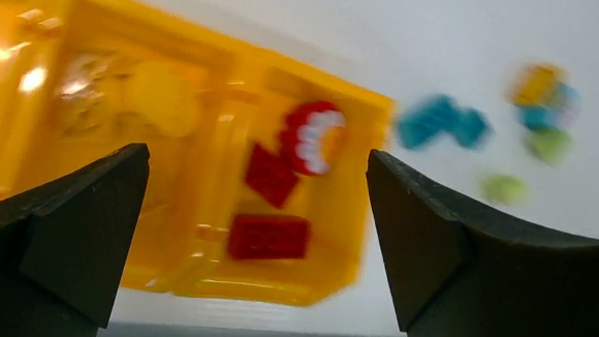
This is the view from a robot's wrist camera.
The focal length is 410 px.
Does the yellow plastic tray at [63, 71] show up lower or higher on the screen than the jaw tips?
Higher.

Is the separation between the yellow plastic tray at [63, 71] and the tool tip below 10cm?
No.

